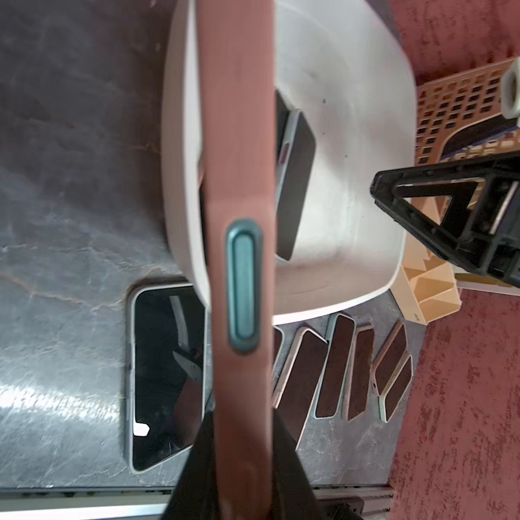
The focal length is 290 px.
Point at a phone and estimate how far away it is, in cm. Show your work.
Pixel: (166, 334)
Edge pixels: (167, 284), (167, 459)
Size in the image = 459 - 284 = 175 px
True size ~ 15.4 cm
Distance = focal length * true size / size in the image = 290 * 15.4 / 175 = 25.5 cm
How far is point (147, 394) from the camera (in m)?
0.253
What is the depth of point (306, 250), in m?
0.383
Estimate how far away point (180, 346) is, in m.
0.268
